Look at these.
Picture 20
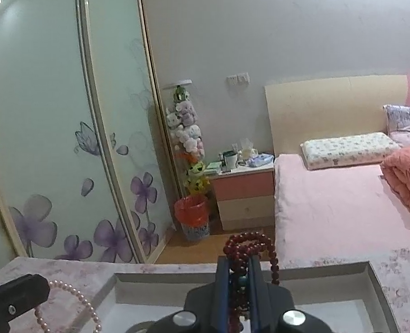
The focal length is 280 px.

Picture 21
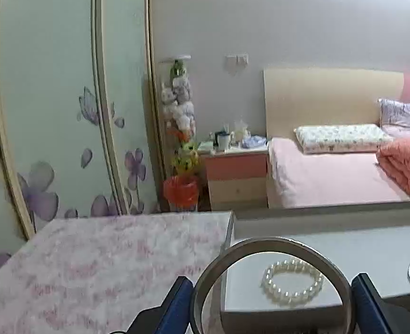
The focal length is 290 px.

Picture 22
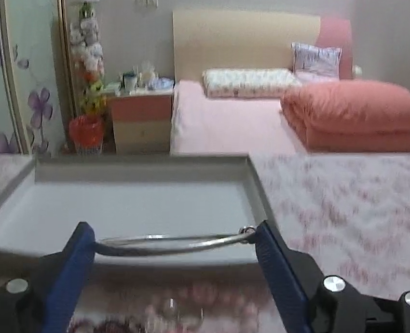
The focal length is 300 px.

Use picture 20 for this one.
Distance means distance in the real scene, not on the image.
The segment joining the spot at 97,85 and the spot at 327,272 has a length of 1.57 m.
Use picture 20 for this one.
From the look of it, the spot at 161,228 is 2.07 m from the camera.
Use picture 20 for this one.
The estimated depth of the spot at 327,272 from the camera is 0.27 m.
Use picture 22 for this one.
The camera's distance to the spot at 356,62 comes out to 2.25 m.
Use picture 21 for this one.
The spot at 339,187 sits 1.29 m from the camera.
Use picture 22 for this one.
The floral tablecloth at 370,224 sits 0.32 m from the camera.
